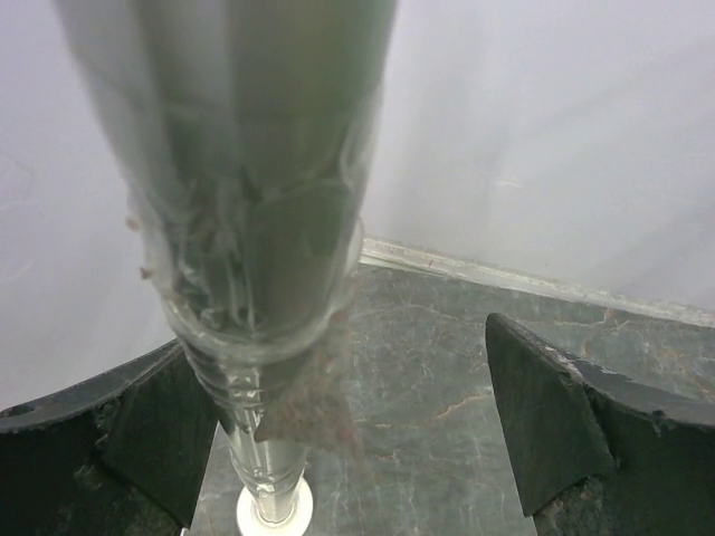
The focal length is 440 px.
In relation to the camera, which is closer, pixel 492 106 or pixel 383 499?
pixel 492 106

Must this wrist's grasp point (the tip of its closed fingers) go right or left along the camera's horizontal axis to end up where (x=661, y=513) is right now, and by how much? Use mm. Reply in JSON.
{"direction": "right", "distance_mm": 47}

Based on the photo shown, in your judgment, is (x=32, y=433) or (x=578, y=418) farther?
(x=578, y=418)

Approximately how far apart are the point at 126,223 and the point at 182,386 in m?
0.27

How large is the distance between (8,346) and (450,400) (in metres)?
0.34

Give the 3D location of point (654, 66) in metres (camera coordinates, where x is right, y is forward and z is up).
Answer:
(0.186, 0.276, 0.129)

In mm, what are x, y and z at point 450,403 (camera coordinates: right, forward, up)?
(81, 408, -128)

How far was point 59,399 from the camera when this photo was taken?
0.269ft

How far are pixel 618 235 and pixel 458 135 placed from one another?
18.3cm

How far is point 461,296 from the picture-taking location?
472mm

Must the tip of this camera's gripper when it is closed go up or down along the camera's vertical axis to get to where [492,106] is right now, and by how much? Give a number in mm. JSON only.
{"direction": "up", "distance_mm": 139}

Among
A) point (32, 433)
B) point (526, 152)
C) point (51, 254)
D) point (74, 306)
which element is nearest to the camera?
point (32, 433)

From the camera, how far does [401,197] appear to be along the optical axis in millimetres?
423

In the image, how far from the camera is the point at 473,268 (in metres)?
0.48

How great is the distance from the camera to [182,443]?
0.11 metres

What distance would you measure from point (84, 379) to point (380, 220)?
0.29 m

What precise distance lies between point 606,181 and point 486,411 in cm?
22.8

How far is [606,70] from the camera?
0.28m

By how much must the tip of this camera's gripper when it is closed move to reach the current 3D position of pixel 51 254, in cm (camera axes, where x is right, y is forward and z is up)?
(-18.3, 10.7, 2.7)

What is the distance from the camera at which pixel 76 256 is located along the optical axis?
27.8cm

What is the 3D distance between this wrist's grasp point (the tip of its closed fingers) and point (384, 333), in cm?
29.6

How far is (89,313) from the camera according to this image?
30.4cm

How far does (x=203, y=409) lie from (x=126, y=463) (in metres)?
0.04

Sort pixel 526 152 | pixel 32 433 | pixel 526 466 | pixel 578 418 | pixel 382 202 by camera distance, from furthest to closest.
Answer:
pixel 382 202, pixel 526 152, pixel 526 466, pixel 578 418, pixel 32 433

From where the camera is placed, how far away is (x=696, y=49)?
0.26m

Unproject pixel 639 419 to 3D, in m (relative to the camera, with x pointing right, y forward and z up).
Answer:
(0.043, 0.067, -0.024)

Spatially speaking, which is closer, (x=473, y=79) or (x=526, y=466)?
(x=526, y=466)
